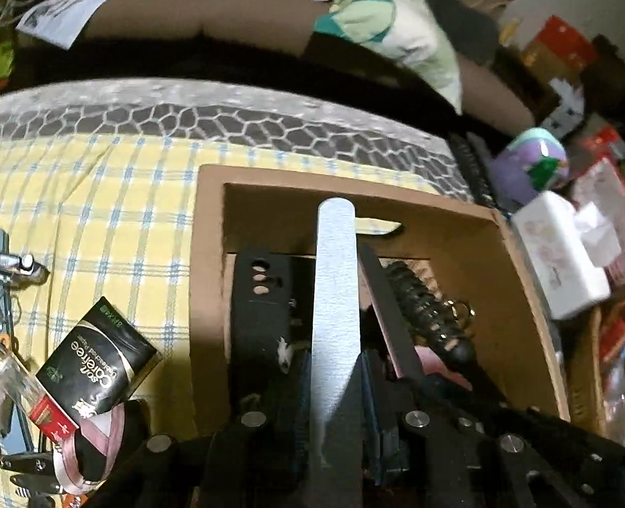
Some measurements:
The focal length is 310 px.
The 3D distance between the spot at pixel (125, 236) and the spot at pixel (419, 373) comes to 22 centimeters.
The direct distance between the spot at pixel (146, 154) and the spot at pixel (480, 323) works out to 33 centimeters.
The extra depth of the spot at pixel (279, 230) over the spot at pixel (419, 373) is 6 centimeters.
